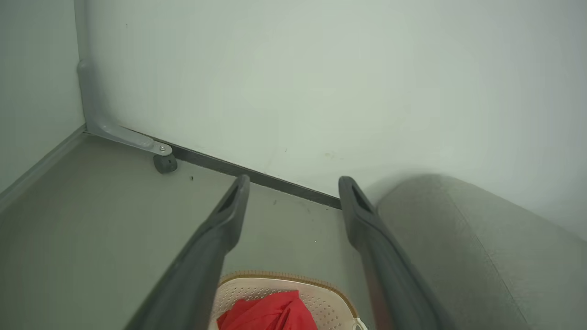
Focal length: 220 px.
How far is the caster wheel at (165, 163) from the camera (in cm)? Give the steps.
True size ≈ 6.0 cm
Endpoints: (154, 164), (177, 163)
Size in the image = √((177 - 154)² + (164 - 163)²) = 23 px
Distance = focal length × true size / size in the image = 220 × 6.0 / 23 = 57.4 cm
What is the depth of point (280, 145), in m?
0.654
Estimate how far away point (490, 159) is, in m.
0.677
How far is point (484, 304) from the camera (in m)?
0.408
